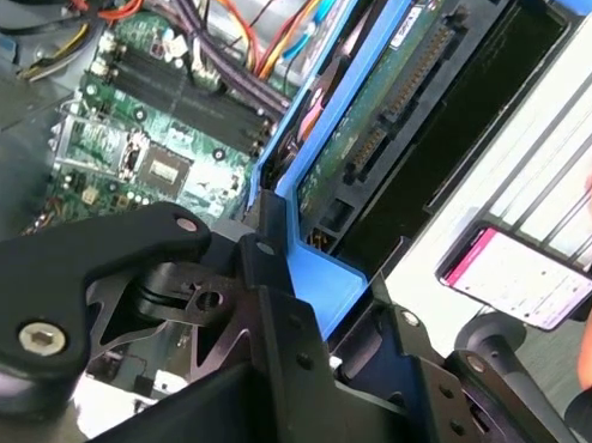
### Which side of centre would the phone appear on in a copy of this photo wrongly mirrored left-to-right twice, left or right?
right

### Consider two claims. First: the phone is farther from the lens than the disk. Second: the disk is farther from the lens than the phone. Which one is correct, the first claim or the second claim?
the first claim

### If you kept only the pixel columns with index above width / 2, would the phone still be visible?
yes

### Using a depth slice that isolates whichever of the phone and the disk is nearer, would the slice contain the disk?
yes

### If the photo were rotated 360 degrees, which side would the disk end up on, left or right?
right

